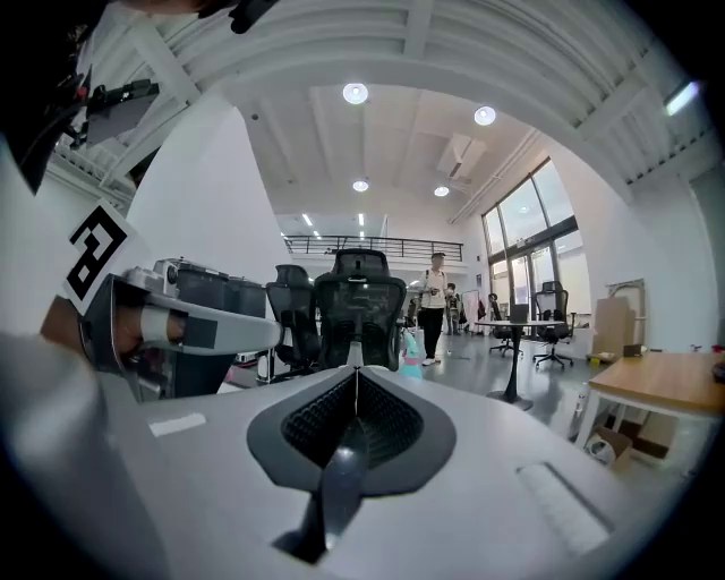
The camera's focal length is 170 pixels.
Input: Estimate the distance from the camera to pixel [431, 145]. Use a full sentence.
Output: The distance from the camera to pixel [431, 145] is 4.06 m.
Input: Guess how far pixel [346, 259] is from the lens. Use a full sentence.
Output: The estimated depth of pixel [346, 259] from the camera is 0.92 m.
Input: Measure how much further back pixel [504, 264] is relative to pixel [252, 160]. Use a full sentence.
Output: The distance from the camera to pixel [504, 264] minus the distance to pixel [252, 160] comes out to 2.03 m.
Input: For this image, determine the depth of pixel [386, 131]. Use a full sentence.
Output: Pixel [386, 131] appears at a camera distance of 3.92 m.
Input: Tell me which of pixel [338, 325] and pixel [240, 199] sits nearer to the lens. Use a full sentence.
Output: Of the two, pixel [338, 325] and pixel [240, 199], the one nearest the camera is pixel [338, 325].
Input: Could you tell me how far apart pixel [431, 145] and pixel [252, 160] really are? Tell me briefly.
Output: Straight-line distance, pixel [431, 145] to pixel [252, 160]: 4.80 m.
